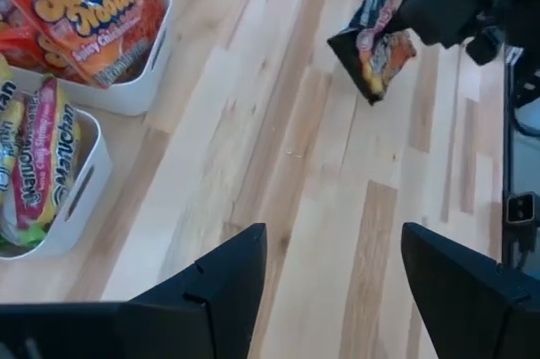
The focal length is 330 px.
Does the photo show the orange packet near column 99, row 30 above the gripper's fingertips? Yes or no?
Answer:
Yes.
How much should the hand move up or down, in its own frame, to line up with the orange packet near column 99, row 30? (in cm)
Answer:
8.7cm up.
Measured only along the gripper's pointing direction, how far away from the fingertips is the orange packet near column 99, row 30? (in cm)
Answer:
23.5cm forward.
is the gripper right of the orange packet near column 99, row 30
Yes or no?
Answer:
Yes.
